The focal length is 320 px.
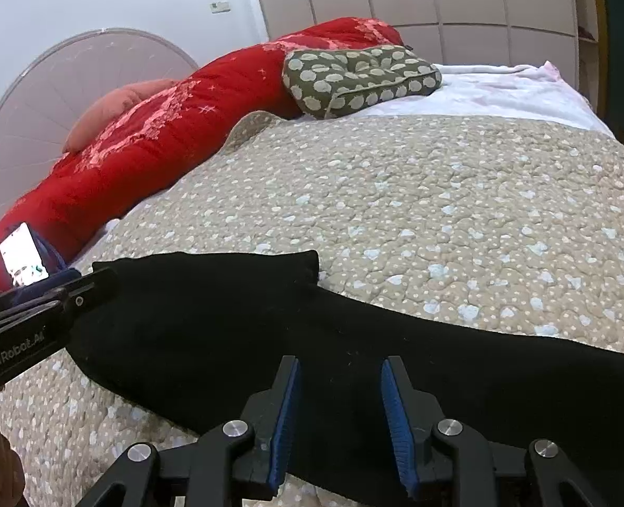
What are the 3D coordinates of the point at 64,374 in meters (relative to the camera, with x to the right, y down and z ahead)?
(-0.259, 0.115, 0.245)

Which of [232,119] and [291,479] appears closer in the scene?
[291,479]

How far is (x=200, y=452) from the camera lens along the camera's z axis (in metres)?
0.065

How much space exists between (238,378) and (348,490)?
0.316 feet

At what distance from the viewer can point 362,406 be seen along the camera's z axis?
15.4cm

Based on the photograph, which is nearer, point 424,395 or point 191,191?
point 424,395

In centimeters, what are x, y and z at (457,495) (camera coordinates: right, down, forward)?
(2.9, 4.9, 4.7)

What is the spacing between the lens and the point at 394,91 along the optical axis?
2.348 ft

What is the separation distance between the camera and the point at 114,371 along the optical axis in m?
0.214

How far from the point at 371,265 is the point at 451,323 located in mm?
85

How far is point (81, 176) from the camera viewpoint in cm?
48.6

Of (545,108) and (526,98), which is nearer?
(545,108)

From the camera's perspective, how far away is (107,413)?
200 millimetres

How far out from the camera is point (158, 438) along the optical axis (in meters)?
0.177

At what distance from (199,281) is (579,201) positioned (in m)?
0.388

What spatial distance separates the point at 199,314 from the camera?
9.12 inches

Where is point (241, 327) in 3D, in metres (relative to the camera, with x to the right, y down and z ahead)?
(-0.049, 0.050, 0.214)

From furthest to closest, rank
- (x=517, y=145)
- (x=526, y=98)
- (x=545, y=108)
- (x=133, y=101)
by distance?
(x=133, y=101) > (x=526, y=98) > (x=545, y=108) > (x=517, y=145)

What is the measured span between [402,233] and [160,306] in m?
0.223

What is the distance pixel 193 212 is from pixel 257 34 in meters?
2.253

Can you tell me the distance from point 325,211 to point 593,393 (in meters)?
0.299

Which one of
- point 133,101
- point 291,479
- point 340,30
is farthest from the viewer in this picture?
point 340,30

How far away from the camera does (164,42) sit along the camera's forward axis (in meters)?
1.391
